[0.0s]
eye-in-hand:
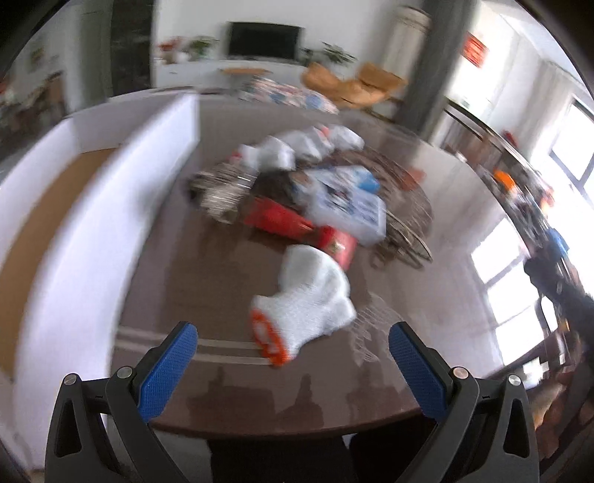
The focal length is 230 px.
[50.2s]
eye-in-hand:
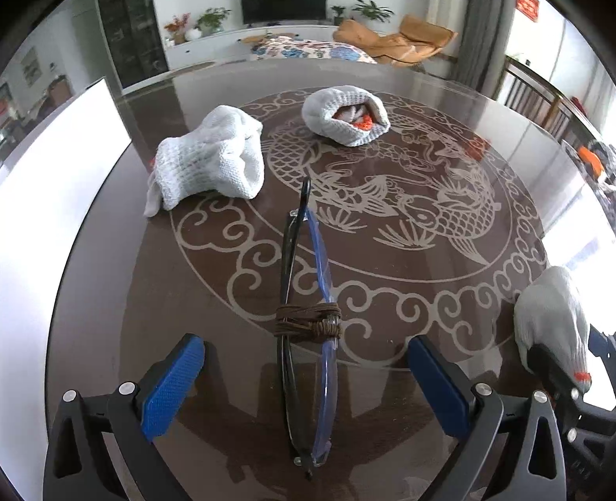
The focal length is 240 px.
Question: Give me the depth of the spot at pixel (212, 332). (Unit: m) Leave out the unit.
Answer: 0.123

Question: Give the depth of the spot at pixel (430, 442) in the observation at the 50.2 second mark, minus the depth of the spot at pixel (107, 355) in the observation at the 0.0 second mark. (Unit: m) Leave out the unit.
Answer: -0.058

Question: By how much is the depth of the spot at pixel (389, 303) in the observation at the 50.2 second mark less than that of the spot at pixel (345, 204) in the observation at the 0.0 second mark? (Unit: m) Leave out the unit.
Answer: 0.118

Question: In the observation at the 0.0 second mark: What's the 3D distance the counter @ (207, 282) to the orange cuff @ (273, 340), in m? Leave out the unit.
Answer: 0.097

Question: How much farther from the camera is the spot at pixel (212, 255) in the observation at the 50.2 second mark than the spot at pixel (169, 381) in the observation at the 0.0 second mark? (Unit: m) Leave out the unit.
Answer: 0.071

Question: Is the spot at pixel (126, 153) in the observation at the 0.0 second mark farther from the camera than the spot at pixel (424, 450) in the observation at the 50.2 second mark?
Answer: Yes.

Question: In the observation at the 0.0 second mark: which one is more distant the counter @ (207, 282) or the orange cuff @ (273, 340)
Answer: counter

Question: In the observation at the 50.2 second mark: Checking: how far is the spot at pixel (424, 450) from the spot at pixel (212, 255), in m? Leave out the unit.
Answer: 0.176

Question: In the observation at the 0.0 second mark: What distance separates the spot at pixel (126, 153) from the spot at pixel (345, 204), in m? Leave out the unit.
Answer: 0.240

